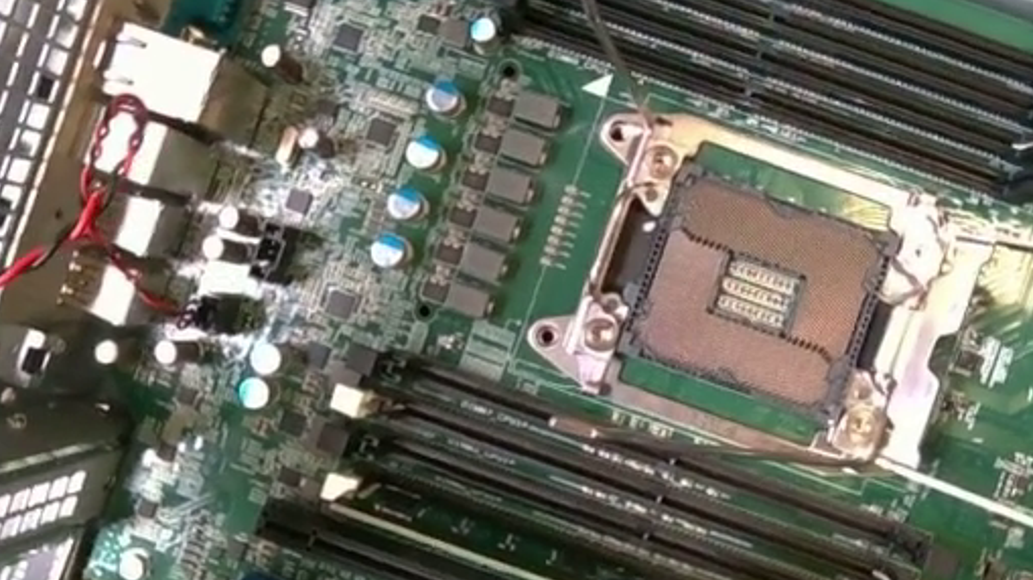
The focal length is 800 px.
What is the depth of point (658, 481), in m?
0.206
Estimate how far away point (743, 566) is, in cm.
20.3
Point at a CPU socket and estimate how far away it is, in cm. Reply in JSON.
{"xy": [814, 313], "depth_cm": 20.5}
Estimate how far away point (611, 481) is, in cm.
20.2
